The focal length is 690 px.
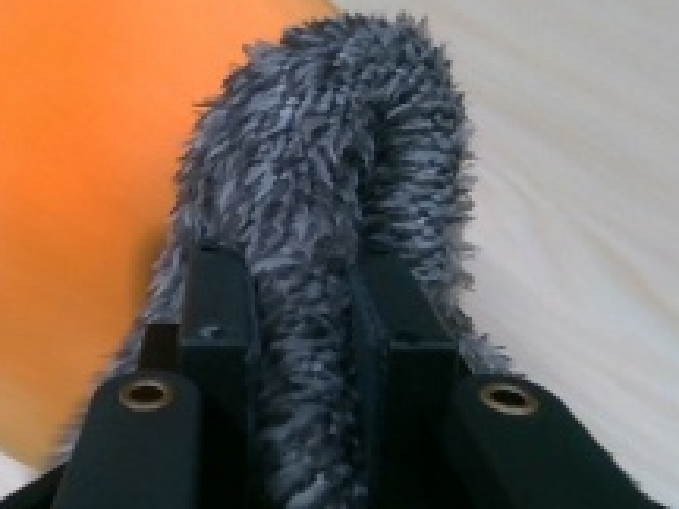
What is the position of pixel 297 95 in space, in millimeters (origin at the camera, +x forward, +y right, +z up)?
(104, -7, 24)

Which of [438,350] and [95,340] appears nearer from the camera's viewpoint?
[438,350]

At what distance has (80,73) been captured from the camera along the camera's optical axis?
0.137 metres

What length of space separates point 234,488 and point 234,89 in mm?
66

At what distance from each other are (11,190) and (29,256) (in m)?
0.014

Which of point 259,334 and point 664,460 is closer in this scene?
point 259,334

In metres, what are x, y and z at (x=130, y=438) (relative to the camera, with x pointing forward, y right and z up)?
(0.060, -0.019, -0.017)

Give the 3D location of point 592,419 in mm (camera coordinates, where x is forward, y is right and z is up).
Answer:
(195, 65, -43)

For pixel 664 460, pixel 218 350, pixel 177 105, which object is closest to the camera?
pixel 218 350

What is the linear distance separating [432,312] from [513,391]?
0.012 m

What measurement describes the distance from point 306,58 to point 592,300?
0.455 ft

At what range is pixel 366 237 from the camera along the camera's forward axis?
10.3cm

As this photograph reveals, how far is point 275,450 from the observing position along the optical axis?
7.9cm

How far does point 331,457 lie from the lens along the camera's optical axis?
0.080 metres

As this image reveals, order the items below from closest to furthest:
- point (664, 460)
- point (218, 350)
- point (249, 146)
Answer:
1. point (218, 350)
2. point (249, 146)
3. point (664, 460)

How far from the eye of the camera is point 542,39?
0.935 feet

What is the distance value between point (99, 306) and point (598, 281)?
0.154 meters

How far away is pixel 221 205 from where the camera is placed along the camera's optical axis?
0.097m

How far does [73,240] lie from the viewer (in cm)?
12.5

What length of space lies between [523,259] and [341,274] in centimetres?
14.3

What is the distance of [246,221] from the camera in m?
0.094

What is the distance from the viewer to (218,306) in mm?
78
